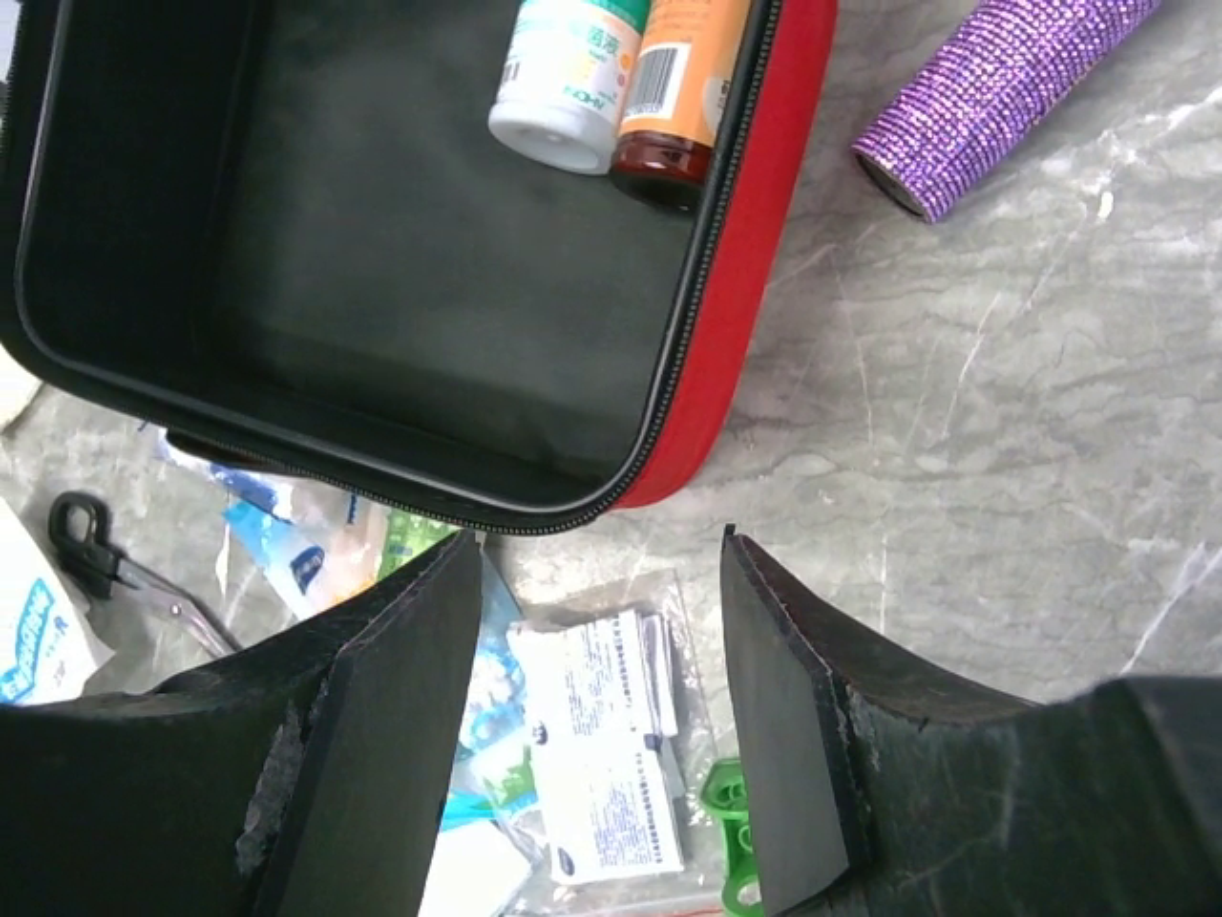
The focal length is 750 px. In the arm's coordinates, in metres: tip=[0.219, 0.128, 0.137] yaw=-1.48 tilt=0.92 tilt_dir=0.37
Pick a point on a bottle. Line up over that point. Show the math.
Bottle: at (562, 94)
Going straight down, the gripper lands at: (734, 506)
Error right in the picture: about -0.044 m
Error up in the picture: about 0.132 m
Picture right, in the arm's axes = (cos(yaw), sin(yaw)) = (cos(-1.48), sin(-1.48)) = (0.091, -0.996)
Picture up, in the arm's axes = (-sin(yaw), cos(yaw)) = (0.996, 0.091)
Move = error right * picture right + error up * picture up = -0.044 * (0.091, -0.996) + 0.132 * (0.996, 0.091) = (0.127, 0.056) m
Goal = tip + move = (0.219, 0.128) + (0.127, 0.056) = (0.346, 0.184) m
Length of the move = sqrt(0.127^2 + 0.056^2) = 0.139 m
Lined up to begin with (within 0.02 m)? 0.139 >= 0.02, so no
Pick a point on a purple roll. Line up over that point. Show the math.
Purple roll: at (1016, 56)
Going straight down, the gripper lands at: (734, 506)
Error right in the picture: about 0.087 m
Error up in the picture: about 0.132 m
Picture right, in the arm's axes = (cos(yaw), sin(yaw)) = (cos(-1.48), sin(-1.48)) = (0.091, -0.996)
Picture up, in the arm's axes = (-sin(yaw), cos(yaw)) = (0.996, 0.091)
Move = error right * picture right + error up * picture up = 0.087 * (0.091, -0.996) + 0.132 * (0.996, 0.091) = (0.139, -0.075) m
Goal = tip + move = (0.219, 0.128) + (0.139, -0.075) = (0.358, 0.053) m
Length of the move = sqrt(0.139^2 + (-0.075)^2) = 0.158 m
Lined up to begin with (within 0.02 m)? 0.158 >= 0.02, so no
